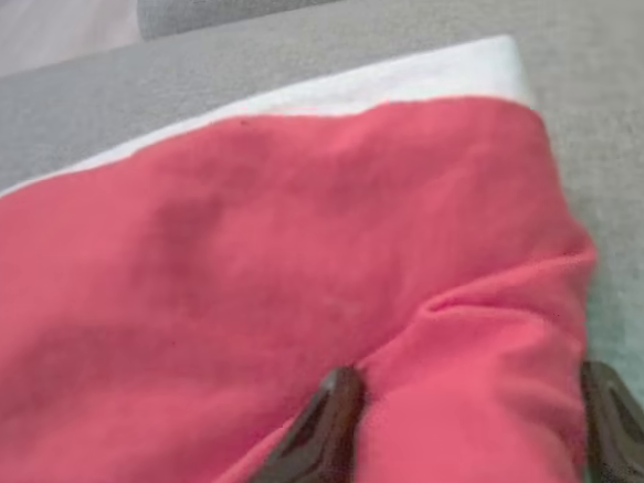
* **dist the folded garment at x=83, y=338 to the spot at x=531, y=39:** 144 millimetres
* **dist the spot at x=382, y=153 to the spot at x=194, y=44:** 161 millimetres
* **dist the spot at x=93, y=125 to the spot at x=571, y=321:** 189 millimetres
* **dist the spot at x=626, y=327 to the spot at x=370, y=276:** 49 millimetres
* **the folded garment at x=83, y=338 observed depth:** 104 millimetres
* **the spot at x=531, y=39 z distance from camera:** 167 millimetres
